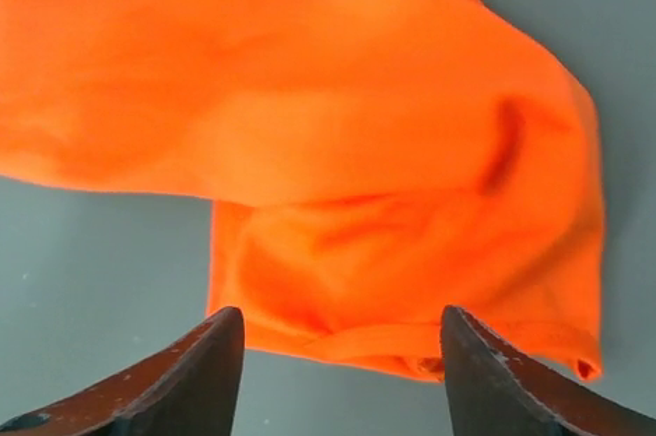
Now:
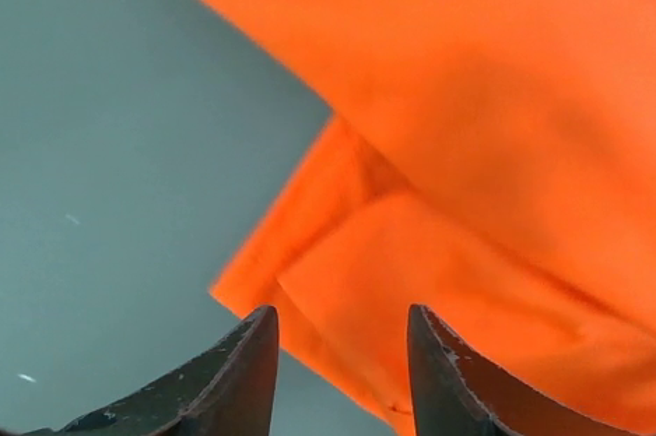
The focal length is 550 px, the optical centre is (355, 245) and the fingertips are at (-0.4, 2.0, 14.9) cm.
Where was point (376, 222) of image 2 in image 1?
[247, 238]
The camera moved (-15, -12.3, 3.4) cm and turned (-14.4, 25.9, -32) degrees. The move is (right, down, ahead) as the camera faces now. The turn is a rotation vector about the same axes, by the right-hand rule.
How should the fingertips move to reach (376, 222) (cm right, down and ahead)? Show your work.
Match in image 1: (247, 238)
Lens distortion: small
With the camera's turn undone = (247, 238) rotated by (14.4, -25.9, 32) degrees = (13, -71)
Shift in x = 13 - 376 = -363 px
Pixels from centre = 13 - 355 = -342 px
Depth = (focal length * move right - pixels from centre * move ahead) / shift = (550 * (-15) - (-342) * 3.4) / (-363) = (-8250 - (-1162.8)) / (-363) = -7087.2 / (-363) = 19.5 cm
Right of the camera = (x - centre x) * depth / focal length = (376 - 355) * 19.5 / 550 = 0.7 cm
Down from the camera = (y - centre y) * depth / focal length = (222 - 245) * 19.5 / 550 = -0.8 cm
From the fingertips = (right, down, depth) - fingertips = (0.7, -0.8, 19.5) - (-0.4, 2.0, 14.9) = (1.1, -2.8, 4.6) cm
Would the fingertips close on that exact spot? no
